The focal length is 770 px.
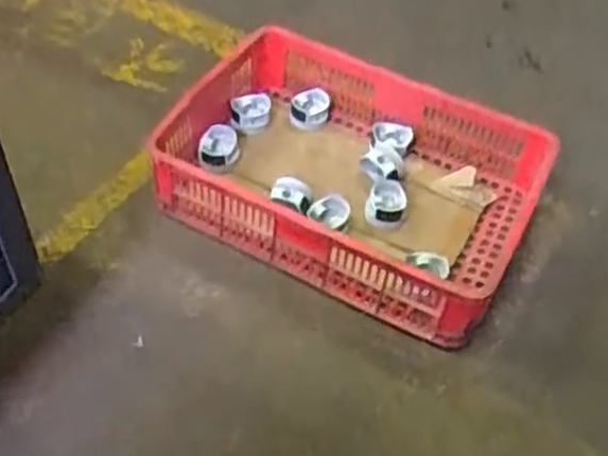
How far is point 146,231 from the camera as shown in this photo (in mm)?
1287

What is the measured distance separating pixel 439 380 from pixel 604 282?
1.001 ft

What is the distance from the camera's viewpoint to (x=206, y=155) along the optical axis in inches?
54.94

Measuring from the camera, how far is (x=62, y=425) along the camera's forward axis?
3.551 ft

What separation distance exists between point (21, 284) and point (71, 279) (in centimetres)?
33.8

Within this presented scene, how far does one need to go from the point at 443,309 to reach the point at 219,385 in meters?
0.37

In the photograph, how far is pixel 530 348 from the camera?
1.20 metres

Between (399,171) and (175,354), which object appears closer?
(175,354)

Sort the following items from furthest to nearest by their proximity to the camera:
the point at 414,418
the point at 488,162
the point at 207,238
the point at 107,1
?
the point at 107,1
the point at 488,162
the point at 207,238
the point at 414,418

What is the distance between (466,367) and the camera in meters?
1.18

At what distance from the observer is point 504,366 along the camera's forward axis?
118.0cm

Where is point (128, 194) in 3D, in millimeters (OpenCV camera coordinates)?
(-305, -58, 1333)

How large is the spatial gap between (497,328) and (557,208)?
335 mm

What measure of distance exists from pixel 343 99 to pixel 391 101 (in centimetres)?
12.0

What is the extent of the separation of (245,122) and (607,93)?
87.4 centimetres

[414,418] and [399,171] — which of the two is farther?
[399,171]

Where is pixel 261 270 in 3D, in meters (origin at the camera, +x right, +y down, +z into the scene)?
(-0.071, 0.072, 1.277)

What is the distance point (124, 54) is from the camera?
1.69 metres

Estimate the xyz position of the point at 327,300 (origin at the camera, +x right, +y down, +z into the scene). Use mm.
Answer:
(39, 120, 1270)

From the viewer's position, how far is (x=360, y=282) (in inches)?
48.68

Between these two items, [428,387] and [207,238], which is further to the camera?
[207,238]

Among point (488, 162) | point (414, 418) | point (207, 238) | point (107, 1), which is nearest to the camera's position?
point (414, 418)

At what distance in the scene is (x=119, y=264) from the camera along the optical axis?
1.27 m
